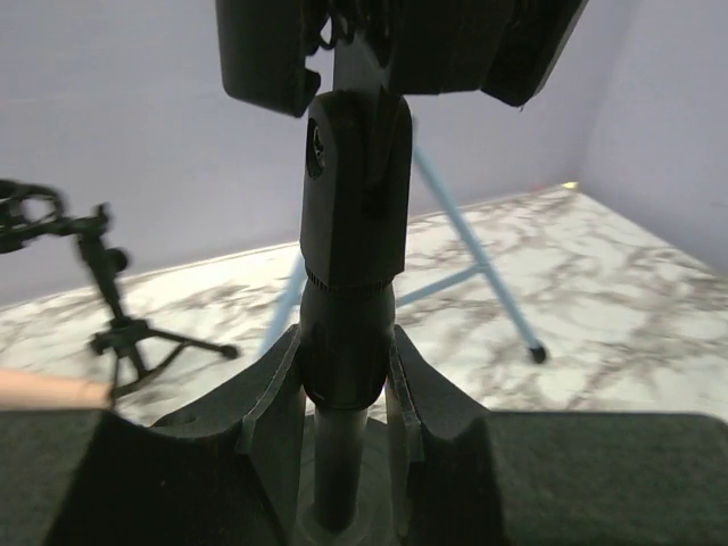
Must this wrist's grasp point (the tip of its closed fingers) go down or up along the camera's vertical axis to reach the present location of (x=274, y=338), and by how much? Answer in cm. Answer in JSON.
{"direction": "down", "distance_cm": 3.3}

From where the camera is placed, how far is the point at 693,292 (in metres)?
0.634

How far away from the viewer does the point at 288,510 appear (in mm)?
100

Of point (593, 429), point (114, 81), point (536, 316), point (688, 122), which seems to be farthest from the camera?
point (688, 122)

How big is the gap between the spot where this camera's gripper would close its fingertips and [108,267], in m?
0.305

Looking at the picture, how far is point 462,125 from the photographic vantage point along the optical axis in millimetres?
717

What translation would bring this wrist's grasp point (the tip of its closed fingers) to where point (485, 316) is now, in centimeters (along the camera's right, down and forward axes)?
(15.8, 3.1, 42.8)

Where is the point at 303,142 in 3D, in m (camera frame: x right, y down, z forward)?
(-0.090, -0.190, 0.623)

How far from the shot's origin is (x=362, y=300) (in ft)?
0.355

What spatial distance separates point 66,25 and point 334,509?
52.2 centimetres

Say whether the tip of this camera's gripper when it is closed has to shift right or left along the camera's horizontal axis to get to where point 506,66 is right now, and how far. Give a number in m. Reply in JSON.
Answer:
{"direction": "right", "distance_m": 0.037}

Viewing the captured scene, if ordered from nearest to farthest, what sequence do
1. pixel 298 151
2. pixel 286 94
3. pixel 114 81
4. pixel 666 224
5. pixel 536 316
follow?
pixel 286 94 → pixel 114 81 → pixel 536 316 → pixel 298 151 → pixel 666 224

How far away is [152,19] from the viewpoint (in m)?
0.467

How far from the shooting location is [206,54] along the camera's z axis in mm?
509

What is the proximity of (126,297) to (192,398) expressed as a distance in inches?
8.07

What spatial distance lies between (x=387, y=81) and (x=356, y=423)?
9.4 centimetres

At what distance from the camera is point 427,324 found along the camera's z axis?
1.839 feet

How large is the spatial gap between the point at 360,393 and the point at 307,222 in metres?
0.049

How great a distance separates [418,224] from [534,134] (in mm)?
276

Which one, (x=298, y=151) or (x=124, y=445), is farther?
(x=298, y=151)

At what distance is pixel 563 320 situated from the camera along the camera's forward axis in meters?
0.577

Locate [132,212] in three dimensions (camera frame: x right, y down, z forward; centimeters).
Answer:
(-30.5, -8.6, 57.3)

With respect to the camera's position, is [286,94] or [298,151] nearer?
[286,94]

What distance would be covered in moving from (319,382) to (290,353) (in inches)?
0.50

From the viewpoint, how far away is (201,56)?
0.508m

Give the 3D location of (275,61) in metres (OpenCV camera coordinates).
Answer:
(-0.016, -0.038, 0.078)

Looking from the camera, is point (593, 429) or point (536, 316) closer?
point (593, 429)
